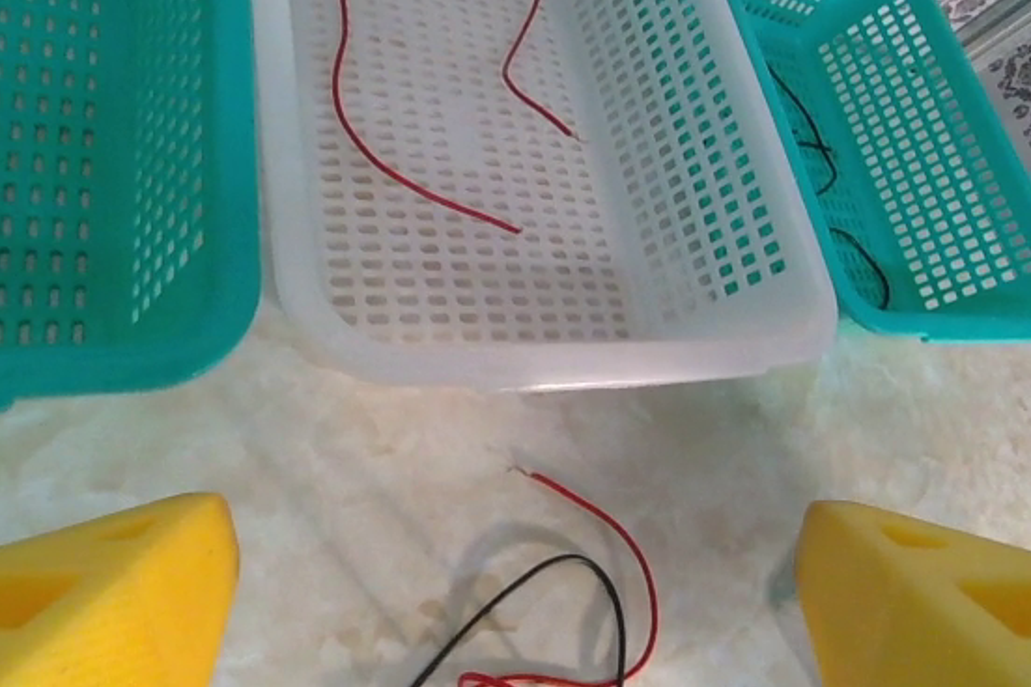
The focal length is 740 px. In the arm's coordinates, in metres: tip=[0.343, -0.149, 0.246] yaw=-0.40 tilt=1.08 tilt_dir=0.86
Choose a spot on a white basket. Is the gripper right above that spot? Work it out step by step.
White basket: pixel (542, 359)
Going straight down, the gripper lands at: (207, 645)
Offset right in the image: about 0.078 m
Offset up in the image: about 0.088 m
Image right, in the arm's axes = (cos(yaw), sin(yaw)) = (cos(-0.40), sin(-0.40)) = (0.921, -0.389)
Image up, in the arm's axes = (-sin(yaw), cos(yaw)) = (0.389, 0.921)
Move = offset right * image right + offset up * image up = 0.078 * (0.921, -0.389) + 0.088 * (0.389, 0.921) = (0.106, 0.051) m
New position = tip + move = (0.343, -0.149) + (0.106, 0.051) = (0.449, -0.098) m
Distance to move = sqrt(0.106^2 + 0.051^2) = 0.118 m
Lined up (within 0.02 m)? 0.118 >= 0.02, so no
